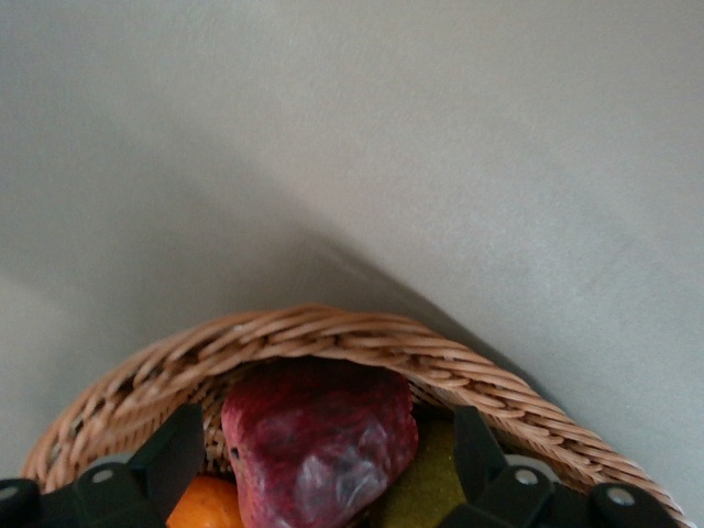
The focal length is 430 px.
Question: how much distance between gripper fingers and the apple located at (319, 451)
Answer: approx. 1.0 centimetres

